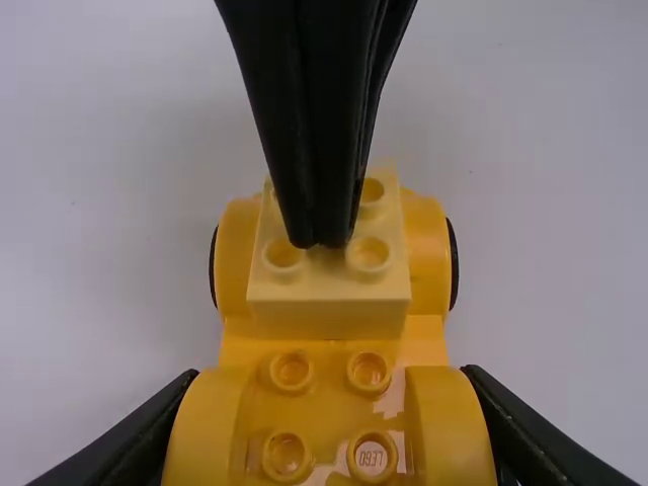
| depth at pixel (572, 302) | 4.5in |
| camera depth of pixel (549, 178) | 5.7in |
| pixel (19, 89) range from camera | 7.4in |
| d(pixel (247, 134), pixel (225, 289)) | 3.6in |
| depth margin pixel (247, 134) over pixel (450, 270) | 2.8in |
